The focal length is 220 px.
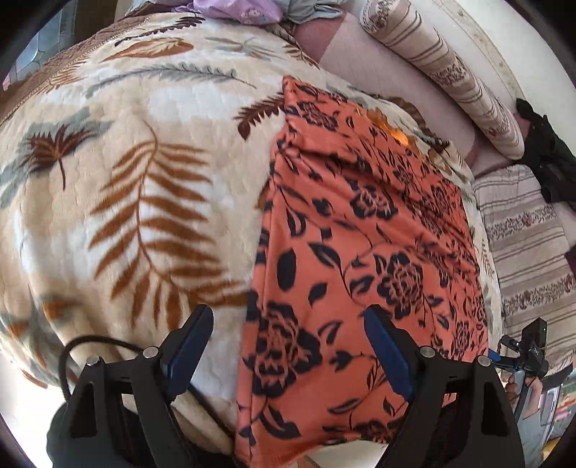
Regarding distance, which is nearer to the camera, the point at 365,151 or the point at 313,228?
the point at 313,228

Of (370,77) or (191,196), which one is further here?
(370,77)

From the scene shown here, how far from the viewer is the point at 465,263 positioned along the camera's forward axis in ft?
0.965

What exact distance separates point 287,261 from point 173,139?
0.150 meters

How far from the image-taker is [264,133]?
0.731 ft

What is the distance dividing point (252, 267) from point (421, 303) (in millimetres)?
196

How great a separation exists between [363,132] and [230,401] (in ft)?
1.192

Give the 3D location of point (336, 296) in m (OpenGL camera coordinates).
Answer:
(0.039, -0.039, -0.172)

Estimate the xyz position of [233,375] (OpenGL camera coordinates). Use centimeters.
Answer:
(-3.5, -8.2, -12.2)

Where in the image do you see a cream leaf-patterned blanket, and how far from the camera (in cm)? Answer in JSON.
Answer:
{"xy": [126, 179], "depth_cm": 12.9}

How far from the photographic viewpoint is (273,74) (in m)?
0.282

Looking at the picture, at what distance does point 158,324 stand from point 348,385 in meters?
0.148

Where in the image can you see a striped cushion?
(529,259)

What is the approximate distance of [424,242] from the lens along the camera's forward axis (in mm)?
260

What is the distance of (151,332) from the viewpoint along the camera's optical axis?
0.105 metres

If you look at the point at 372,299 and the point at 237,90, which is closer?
the point at 372,299

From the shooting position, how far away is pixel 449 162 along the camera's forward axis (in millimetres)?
539

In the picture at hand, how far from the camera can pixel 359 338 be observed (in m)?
0.163

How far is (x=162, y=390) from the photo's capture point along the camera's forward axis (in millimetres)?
52
